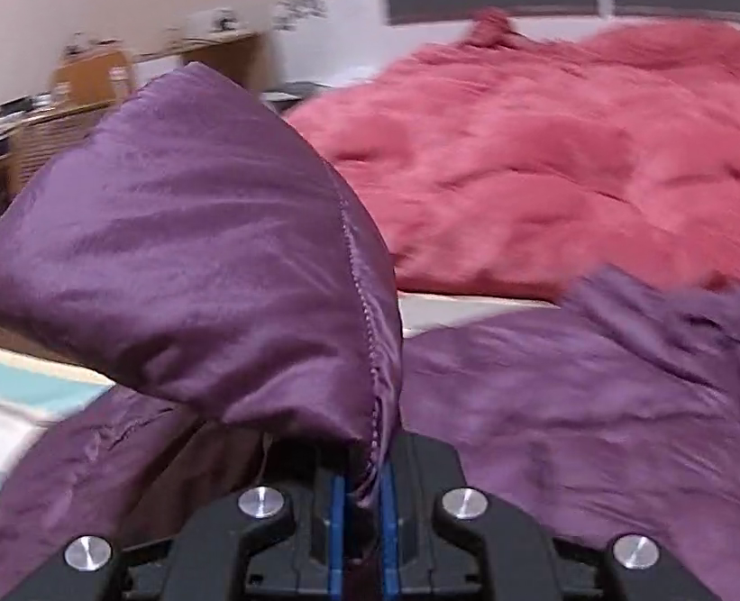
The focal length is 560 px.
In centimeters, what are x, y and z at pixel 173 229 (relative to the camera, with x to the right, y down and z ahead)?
(-4.0, -1.4, 10.7)

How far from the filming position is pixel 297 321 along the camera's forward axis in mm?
106

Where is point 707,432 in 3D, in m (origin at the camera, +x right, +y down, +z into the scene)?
(0.145, 0.059, 0.202)

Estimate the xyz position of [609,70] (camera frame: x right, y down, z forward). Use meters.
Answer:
(0.625, -0.580, 1.241)

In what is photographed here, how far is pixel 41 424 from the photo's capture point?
31.1 cm

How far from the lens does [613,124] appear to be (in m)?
0.676

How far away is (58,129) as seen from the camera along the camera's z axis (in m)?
1.244

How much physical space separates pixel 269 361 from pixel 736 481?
190 mm

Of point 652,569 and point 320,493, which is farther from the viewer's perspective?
point 320,493

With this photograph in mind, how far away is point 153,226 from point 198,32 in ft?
9.279

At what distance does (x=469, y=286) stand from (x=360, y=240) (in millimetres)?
366

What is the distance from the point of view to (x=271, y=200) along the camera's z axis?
4.85 inches

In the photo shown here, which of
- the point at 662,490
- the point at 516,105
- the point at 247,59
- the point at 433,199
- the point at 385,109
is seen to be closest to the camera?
the point at 662,490

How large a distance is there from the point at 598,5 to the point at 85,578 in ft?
7.583

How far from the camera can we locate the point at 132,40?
221.5cm

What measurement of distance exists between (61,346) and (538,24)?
2240 mm

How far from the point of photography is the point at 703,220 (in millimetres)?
458

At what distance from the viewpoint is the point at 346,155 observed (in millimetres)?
775

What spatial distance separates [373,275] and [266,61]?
8.794 feet

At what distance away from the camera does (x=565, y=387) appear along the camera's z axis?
0.238 meters

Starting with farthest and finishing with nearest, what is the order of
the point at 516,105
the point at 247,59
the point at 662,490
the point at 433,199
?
1. the point at 247,59
2. the point at 516,105
3. the point at 433,199
4. the point at 662,490

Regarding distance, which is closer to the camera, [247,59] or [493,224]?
[493,224]

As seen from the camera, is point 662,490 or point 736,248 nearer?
point 662,490
